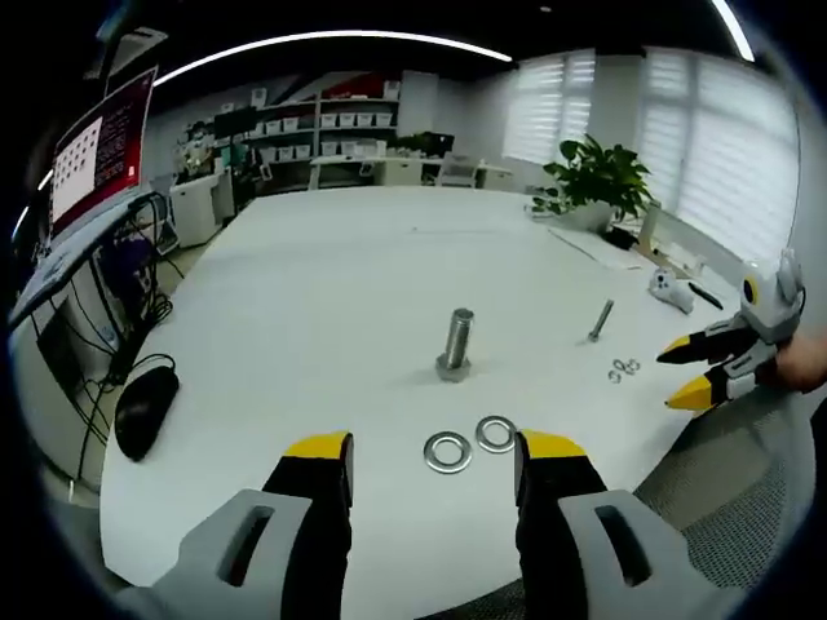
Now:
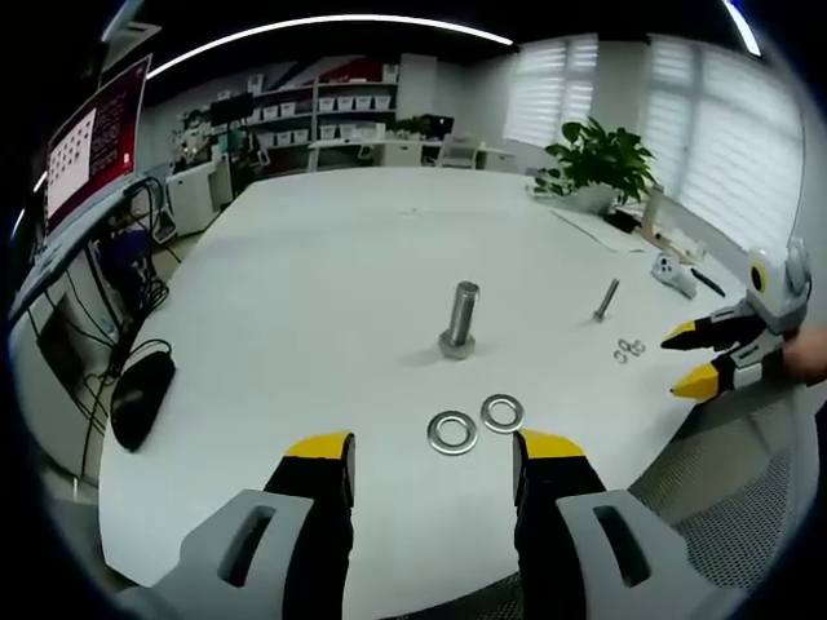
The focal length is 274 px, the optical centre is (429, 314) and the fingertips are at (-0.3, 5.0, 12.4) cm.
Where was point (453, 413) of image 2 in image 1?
[449, 434]
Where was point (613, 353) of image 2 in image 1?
[607, 373]
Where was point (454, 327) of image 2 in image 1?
[450, 351]
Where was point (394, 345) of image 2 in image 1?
[393, 367]
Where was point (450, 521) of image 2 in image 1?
[446, 533]
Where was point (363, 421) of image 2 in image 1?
[363, 438]
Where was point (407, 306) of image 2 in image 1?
[405, 329]
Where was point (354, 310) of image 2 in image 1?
[354, 331]
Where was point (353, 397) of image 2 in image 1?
[353, 415]
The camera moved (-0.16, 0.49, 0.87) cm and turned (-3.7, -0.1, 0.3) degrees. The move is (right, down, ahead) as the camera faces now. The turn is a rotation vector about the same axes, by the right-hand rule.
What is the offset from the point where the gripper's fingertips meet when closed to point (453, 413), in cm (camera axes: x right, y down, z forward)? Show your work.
Same point in image 1: (449, 434)
Lens distortion: small
Corrected for the turn = (449, 434) rotated by (3.7, 0.1, -0.3) degrees = (450, 413)
Parallax in x = 450 − 453 = -3 px, too small to triangulate
Depth by eye ≈ 20.1 cm
Right of the camera ≈ 1.9 cm
Down from the camera ≈ 7.7 cm
Offset = (right, down, depth) − fingertips = (1.9, 7.7, 20.1) − (-0.3, 5.0, 12.4) = (2.2, 2.7, 7.7) cm
Between the fingers? no
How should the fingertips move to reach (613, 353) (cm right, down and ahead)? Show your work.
Same point in image 1: (607, 373)
Lens distortion: too large to triangulate
Depth by eye ≈ 26.5 cm
Right of the camera ≈ 21.4 cm
Down from the camera ≈ 4.5 cm
Offset = (right, down, depth) − fingertips = (21.4, 4.5, 26.5) − (-0.3, 5.0, 12.4) = (21.7, -0.5, 14.1) cm
Between the fingers? no
